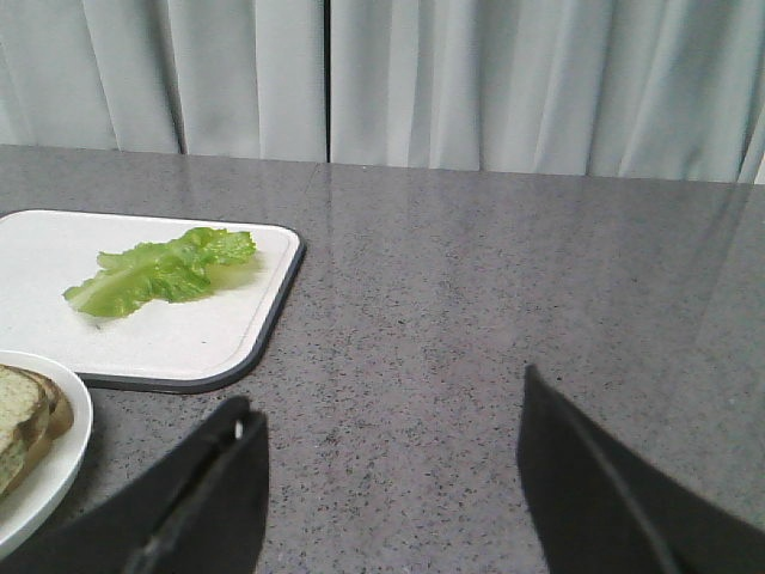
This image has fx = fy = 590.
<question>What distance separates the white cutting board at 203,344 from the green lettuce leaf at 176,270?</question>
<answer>3.5 inches</answer>
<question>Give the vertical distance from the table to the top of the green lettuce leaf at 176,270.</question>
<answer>1.3 inches</answer>
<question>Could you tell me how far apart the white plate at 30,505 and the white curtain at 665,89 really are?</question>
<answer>29.4 inches</answer>
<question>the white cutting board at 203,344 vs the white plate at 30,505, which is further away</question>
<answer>the white cutting board</answer>
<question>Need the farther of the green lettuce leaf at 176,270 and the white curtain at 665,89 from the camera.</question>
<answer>the white curtain</answer>
